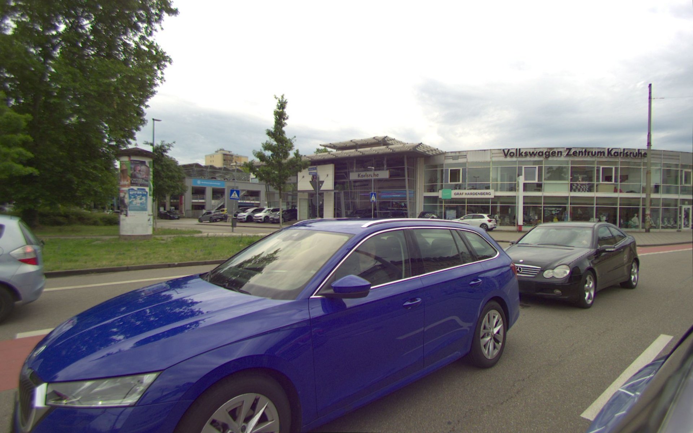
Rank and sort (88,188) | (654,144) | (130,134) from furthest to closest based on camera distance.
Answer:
(654,144) → (130,134) → (88,188)

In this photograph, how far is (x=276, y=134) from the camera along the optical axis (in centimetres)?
1674

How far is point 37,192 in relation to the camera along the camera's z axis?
21517mm

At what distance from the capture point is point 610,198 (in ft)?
108

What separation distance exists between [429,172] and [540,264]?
1273 inches

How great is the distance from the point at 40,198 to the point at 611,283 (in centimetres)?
2737

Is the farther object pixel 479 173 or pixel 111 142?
pixel 479 173

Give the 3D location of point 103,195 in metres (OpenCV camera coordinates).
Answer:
(-15.41, -1.08, 23.17)

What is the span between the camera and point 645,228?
31843 millimetres

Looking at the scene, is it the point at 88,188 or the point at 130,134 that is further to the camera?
the point at 130,134

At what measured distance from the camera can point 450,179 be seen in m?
40.0

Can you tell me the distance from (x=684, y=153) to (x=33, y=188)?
51.0 meters

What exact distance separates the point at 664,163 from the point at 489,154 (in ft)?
50.2

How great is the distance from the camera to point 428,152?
114 feet

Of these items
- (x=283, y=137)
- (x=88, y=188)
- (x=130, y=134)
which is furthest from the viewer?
(x=130, y=134)

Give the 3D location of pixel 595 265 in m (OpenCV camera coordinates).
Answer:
(4.35, 0.88, 6.15)

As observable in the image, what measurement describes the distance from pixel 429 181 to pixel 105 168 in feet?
93.3

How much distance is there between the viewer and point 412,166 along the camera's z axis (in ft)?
122

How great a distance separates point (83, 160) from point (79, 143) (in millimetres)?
2285

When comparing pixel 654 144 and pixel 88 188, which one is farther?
pixel 654 144

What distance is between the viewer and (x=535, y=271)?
6.05m

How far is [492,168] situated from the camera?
109ft

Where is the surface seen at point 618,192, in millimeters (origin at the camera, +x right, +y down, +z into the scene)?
(24365, -1644, 31559)
